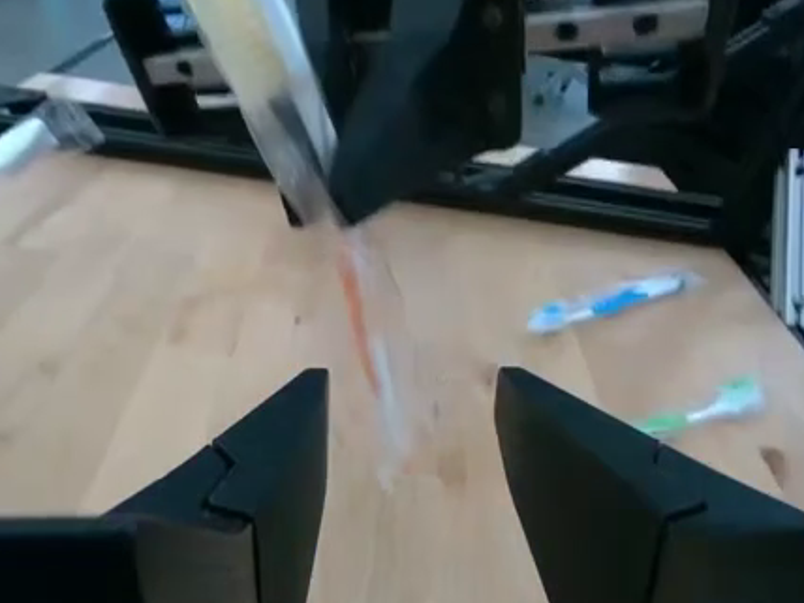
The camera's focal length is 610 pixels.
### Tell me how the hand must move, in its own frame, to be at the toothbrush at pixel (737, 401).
Right by 24.3 cm; down by 15.4 cm; forward by 25.2 cm

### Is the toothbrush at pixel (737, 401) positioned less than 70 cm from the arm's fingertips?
Yes

